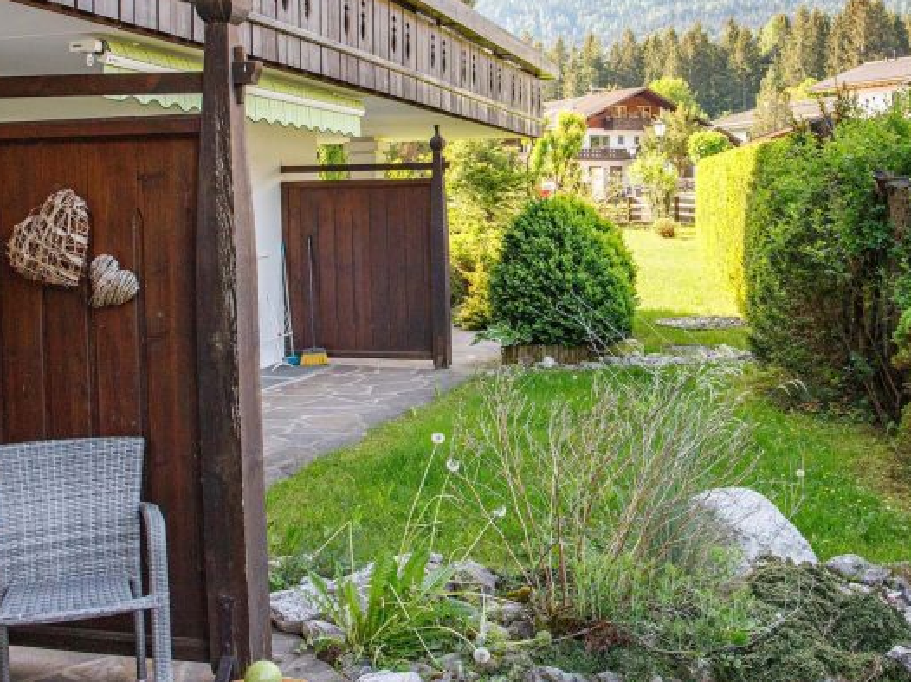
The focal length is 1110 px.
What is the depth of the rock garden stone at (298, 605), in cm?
483.6
